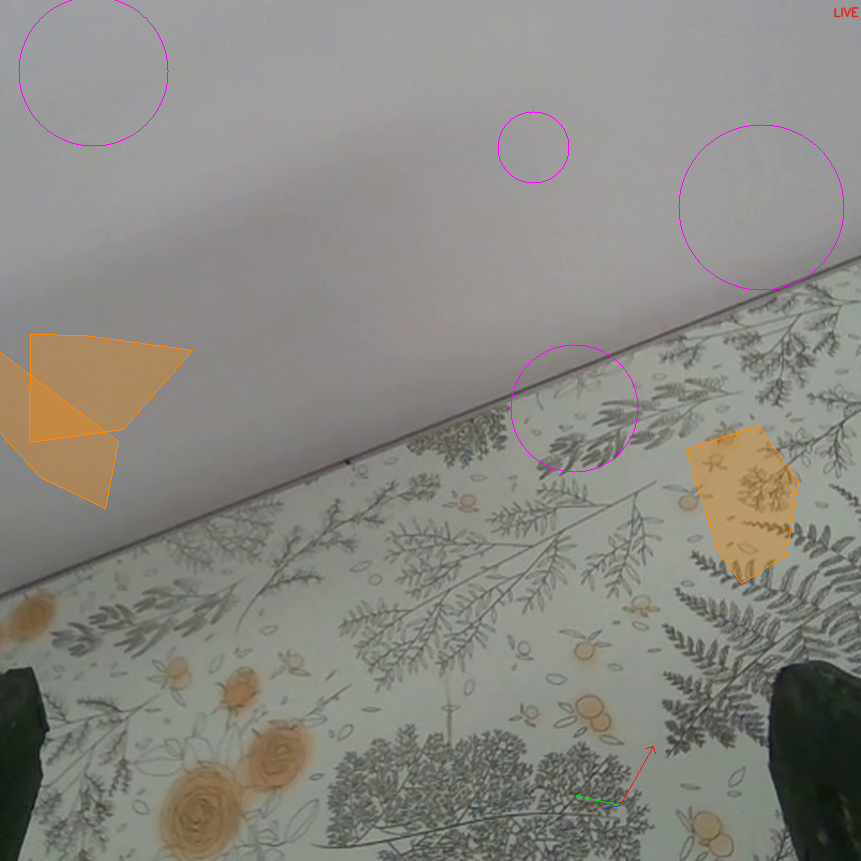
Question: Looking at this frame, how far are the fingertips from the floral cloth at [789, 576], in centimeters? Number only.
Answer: 29.7

